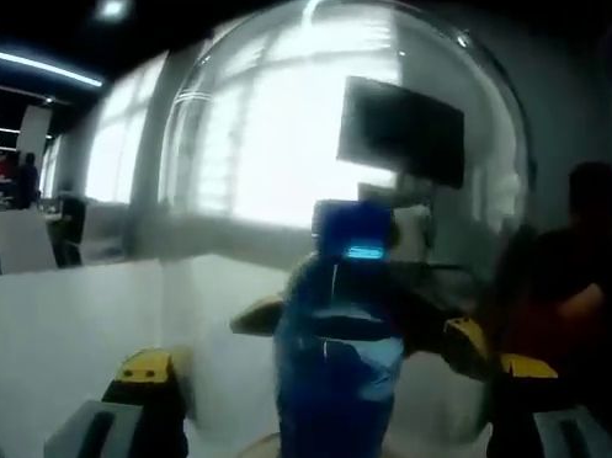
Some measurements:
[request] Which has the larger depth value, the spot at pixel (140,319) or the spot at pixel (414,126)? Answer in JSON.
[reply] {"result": "spot at pixel (414,126)"}
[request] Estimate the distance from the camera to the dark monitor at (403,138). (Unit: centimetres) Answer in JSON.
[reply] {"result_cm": 98}
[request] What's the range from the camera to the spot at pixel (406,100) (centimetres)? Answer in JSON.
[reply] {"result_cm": 98}
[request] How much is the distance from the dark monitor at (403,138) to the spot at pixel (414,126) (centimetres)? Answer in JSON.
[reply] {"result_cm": 9}
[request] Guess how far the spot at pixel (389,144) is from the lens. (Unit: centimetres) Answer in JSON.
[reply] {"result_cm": 98}
